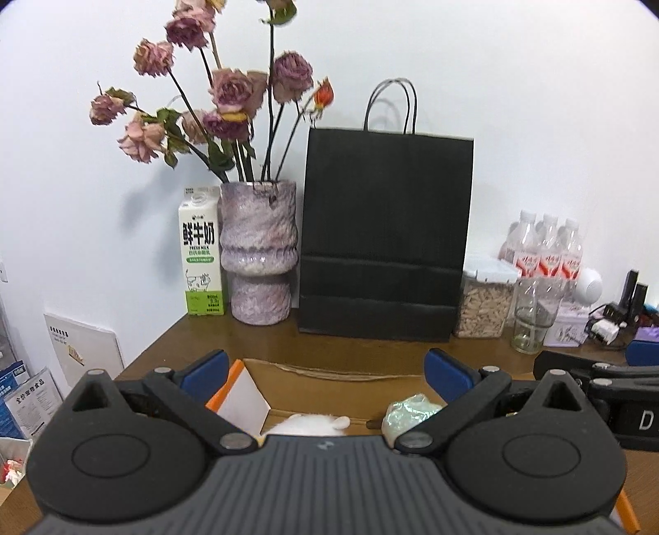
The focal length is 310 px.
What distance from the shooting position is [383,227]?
460 millimetres

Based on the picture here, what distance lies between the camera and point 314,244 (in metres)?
0.480

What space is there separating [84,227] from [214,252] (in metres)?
0.501

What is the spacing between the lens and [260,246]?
0.473m

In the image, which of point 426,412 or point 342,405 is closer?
point 426,412

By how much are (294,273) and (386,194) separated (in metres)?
0.220

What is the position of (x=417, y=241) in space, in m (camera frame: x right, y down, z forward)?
(0.138, -0.053, 0.456)

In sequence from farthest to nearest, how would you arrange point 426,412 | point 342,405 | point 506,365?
point 506,365 → point 342,405 → point 426,412

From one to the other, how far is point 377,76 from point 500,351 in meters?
0.540

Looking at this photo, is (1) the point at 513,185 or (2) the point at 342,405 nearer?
(2) the point at 342,405

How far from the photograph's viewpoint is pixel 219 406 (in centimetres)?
23.9

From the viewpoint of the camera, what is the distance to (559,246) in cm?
50.4

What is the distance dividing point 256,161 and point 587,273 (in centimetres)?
70.3

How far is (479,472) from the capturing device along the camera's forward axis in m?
0.046

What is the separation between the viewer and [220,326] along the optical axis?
52.2 centimetres

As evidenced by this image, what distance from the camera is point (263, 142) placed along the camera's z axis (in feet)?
1.517

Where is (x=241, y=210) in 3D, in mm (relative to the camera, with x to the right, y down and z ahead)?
(-133, -101, 459)

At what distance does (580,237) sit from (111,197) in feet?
3.684

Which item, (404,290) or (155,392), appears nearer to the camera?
(155,392)

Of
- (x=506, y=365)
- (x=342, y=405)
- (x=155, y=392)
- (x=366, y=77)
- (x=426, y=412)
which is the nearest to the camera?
(x=155, y=392)

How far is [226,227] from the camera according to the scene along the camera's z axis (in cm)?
48.4

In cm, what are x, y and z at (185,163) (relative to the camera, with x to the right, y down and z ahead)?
(-30.3, -23.9, 57.6)

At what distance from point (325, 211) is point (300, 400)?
28.0cm
